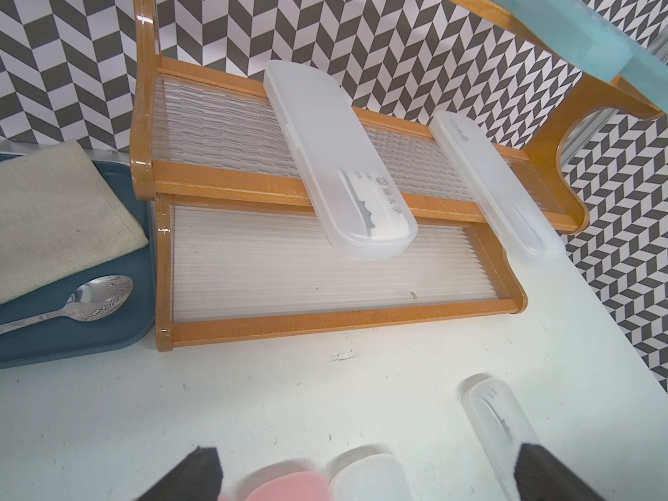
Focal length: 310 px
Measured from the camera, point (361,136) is 28.7 centimeters away.
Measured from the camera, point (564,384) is 43.8 centimeters away.
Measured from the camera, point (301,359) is 33.4 centimeters away.
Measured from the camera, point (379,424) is 32.0 centimeters away.
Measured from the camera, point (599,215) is 67.5 centimeters away.
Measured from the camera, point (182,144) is 23.8 centimeters away.
